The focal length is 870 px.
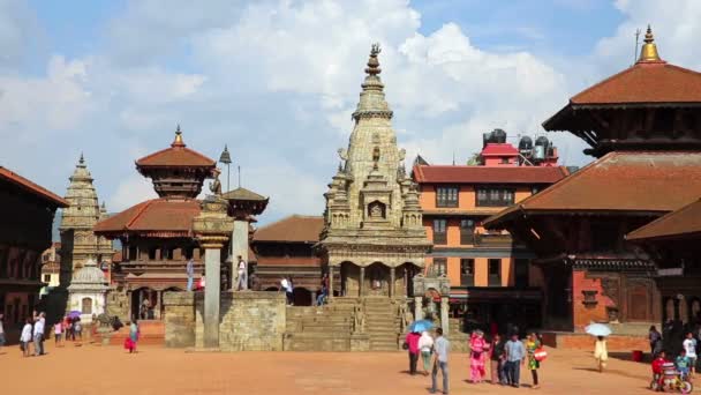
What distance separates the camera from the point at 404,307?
135ft

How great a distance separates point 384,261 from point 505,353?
28.5 metres

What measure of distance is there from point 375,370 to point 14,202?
27.4 metres

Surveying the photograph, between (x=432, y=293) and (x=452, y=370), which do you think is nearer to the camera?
(x=452, y=370)

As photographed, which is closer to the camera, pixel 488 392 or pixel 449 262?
pixel 488 392

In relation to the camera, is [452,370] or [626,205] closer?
[452,370]

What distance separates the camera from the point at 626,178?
37.9 metres

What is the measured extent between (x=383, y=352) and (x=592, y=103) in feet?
46.6

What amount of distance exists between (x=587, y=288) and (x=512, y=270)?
2369 cm

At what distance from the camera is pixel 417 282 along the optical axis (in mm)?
40750

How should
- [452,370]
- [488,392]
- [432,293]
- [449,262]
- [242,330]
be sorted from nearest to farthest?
[488,392]
[452,370]
[242,330]
[432,293]
[449,262]

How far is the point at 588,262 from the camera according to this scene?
3628cm

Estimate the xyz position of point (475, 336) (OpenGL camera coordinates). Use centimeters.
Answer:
(324, -360, -2253)

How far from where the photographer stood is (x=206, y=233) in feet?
107

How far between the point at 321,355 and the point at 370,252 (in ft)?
59.7

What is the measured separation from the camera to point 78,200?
78.6 m

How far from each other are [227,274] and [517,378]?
121 feet

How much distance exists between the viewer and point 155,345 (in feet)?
128

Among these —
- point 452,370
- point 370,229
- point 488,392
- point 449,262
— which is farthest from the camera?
point 449,262

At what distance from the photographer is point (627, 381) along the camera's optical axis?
78.3 feet

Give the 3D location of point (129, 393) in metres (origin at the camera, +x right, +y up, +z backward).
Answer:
(-5.14, -4.55, -20.25)

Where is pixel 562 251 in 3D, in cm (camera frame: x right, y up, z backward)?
(910, -231, -3741)

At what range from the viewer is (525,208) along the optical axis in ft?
117
